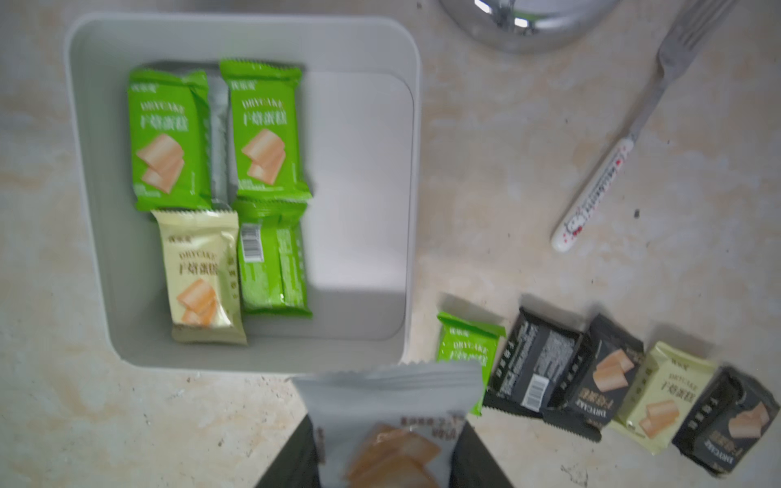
Q: From the camera, how far is the storage box seen at [356, 56]? In centimeters, please. Number only.
A: 17.1
Q: Do the fingers need to come up or go down in the wrist cam's view to aim at the storage box seen at [356, 56]?
A: up
Q: The green packet seen at [166, 99]: lateral and vertical shift needed to align the TCP? In centimeters, please.
A: left by 13.7; up by 9.2
Q: Give me the fingertip distance to the black cookie packet seen at [541, 348]. In centimeters, please. Number only.
A: 16.3
Q: Which direction, left or right, aligns the end effector with the storage box seen at [356, 56]?
A: left
